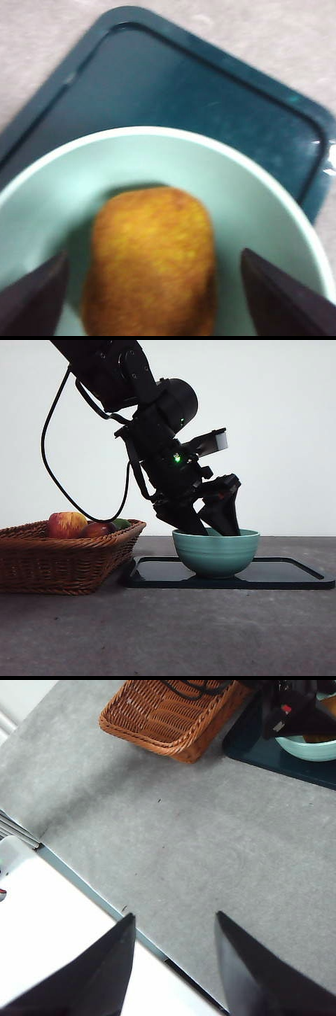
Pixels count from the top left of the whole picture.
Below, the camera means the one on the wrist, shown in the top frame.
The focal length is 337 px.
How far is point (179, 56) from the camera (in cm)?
20.8
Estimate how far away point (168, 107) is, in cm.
19.7
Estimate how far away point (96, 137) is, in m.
0.124
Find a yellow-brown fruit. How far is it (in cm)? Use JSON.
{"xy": [151, 282], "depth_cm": 11.9}
